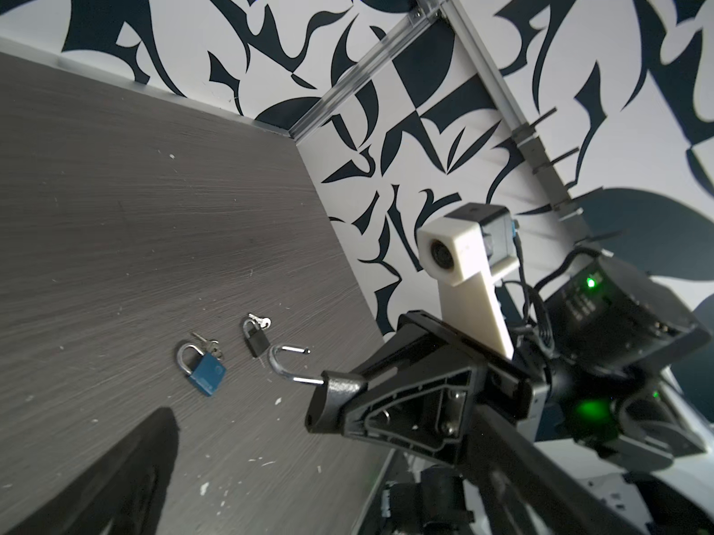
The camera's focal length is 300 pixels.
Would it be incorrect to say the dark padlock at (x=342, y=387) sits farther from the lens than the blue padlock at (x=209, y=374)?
yes
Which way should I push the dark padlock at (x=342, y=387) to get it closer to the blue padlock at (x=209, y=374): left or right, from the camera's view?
left
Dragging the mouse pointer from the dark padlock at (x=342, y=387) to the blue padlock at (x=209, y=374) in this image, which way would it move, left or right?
left
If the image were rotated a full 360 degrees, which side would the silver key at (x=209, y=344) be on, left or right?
left
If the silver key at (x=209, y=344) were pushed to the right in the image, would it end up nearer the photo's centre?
yes
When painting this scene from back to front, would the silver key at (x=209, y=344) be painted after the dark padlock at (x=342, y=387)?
no
